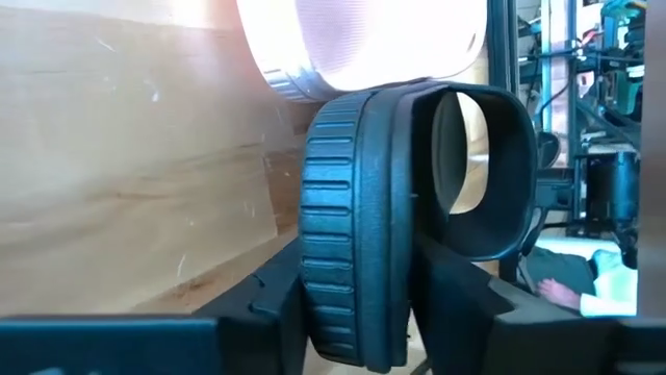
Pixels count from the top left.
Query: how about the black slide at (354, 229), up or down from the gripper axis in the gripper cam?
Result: up
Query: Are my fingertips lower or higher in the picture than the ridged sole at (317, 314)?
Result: higher
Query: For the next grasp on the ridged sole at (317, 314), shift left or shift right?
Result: left
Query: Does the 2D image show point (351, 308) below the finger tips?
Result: yes
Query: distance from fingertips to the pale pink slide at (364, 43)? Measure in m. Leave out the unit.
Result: 0.110
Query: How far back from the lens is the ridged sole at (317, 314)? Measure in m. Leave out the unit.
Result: 0.082
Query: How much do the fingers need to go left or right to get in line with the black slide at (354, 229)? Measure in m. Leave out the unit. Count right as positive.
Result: -0.006
